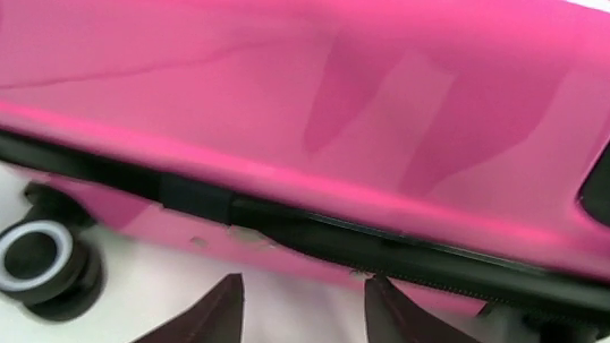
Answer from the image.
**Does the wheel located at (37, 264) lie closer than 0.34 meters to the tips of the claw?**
Yep.

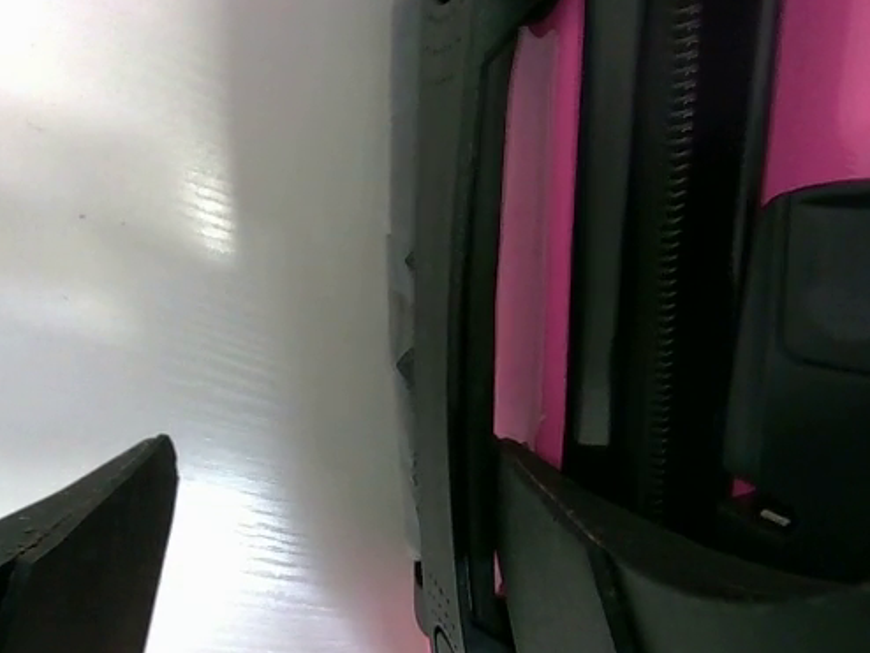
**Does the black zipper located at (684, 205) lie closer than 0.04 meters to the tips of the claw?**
Nope.

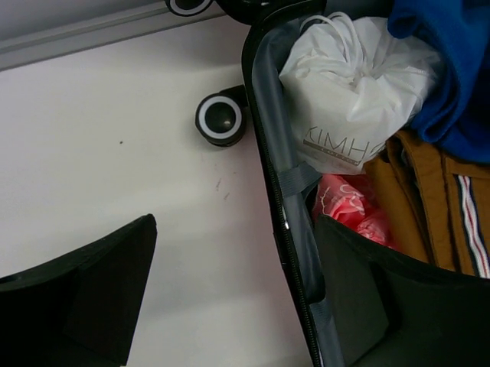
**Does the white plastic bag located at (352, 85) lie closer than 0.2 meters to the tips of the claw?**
Yep.

